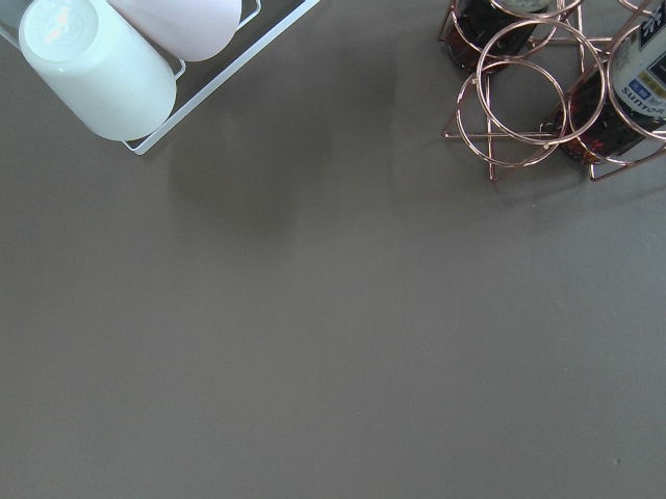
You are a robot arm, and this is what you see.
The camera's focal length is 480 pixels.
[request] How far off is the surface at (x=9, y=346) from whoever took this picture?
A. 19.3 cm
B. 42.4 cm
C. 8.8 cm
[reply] B
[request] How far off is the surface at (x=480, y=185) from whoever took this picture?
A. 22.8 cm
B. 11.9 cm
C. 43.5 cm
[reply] C
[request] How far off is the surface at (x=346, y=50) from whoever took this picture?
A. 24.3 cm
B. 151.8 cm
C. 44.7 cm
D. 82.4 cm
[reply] C
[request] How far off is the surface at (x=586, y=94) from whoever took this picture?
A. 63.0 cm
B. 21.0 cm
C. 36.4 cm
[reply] C
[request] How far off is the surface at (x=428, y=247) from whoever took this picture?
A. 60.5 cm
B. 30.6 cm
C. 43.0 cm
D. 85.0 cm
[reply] C
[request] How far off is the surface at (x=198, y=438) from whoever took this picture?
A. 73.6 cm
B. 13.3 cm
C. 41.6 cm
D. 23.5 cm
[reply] C
